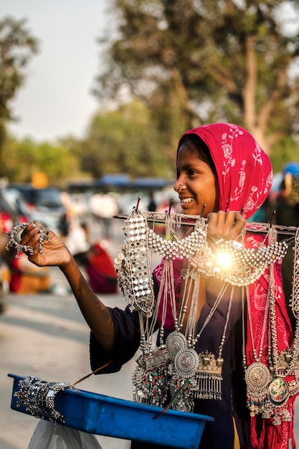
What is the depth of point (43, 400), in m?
1.947
